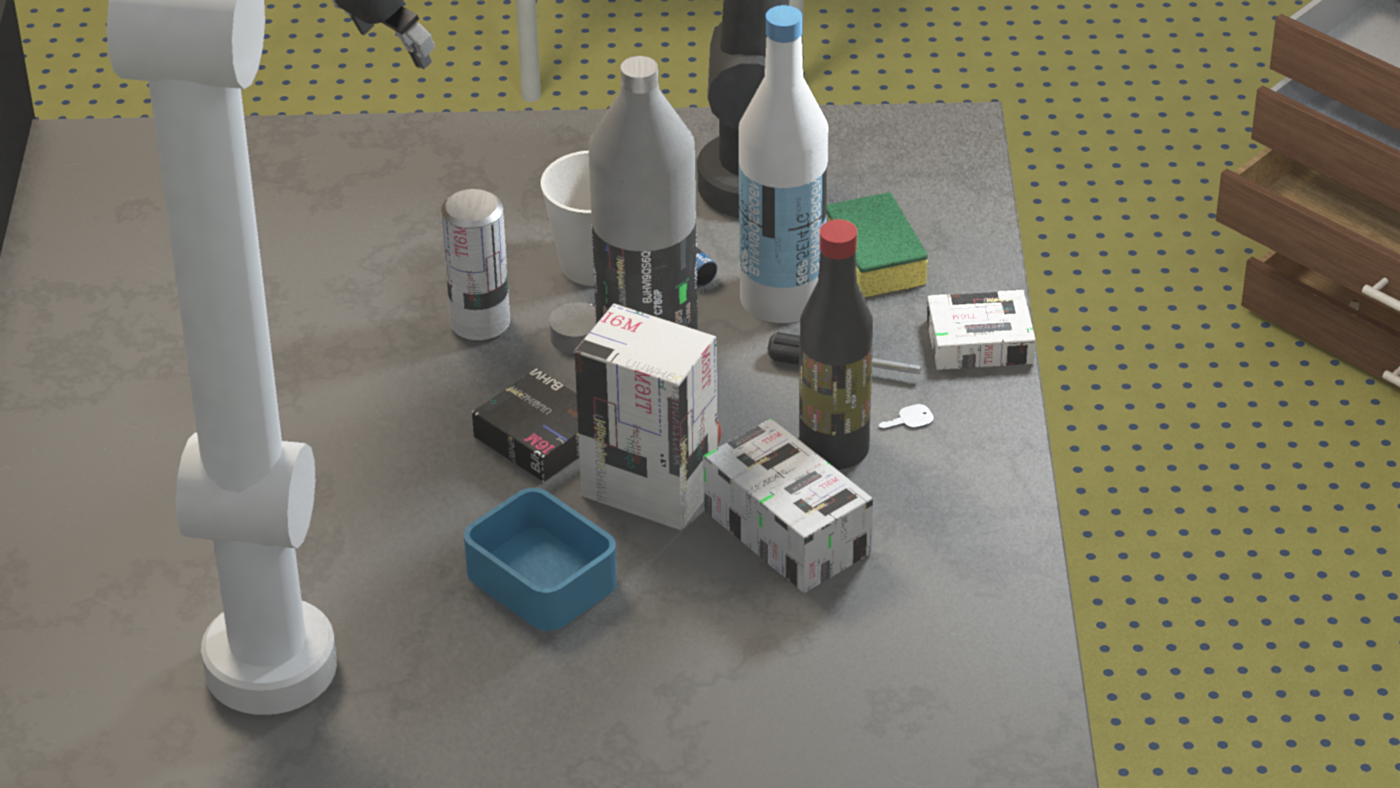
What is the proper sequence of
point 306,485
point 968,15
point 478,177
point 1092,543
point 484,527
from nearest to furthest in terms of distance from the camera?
point 306,485, point 484,527, point 478,177, point 1092,543, point 968,15

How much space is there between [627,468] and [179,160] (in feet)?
1.911

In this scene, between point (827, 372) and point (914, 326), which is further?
point (914, 326)

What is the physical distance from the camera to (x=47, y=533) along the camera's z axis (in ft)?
8.876

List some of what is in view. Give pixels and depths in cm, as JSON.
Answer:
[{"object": "tray", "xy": [540, 558], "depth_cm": 267.1}, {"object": "bottle", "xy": [781, 180], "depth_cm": 279.6}]

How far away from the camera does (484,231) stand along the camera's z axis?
9.195 feet

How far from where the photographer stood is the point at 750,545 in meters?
2.678

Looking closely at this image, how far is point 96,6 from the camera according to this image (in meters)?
4.941

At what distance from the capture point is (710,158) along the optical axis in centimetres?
302.5

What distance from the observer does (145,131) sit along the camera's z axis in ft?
10.258

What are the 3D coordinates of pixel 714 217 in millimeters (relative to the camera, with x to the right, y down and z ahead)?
(13, -162, 3015)

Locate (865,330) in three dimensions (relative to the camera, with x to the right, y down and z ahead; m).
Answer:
(0.135, -0.052, 2.669)

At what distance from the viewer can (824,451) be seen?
274.1 cm

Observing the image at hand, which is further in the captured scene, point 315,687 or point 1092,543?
point 1092,543

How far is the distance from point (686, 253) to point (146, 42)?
699mm

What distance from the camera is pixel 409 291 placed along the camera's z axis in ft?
9.642

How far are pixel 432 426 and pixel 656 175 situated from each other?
1.007 feet

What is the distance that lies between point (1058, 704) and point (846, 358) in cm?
33.8
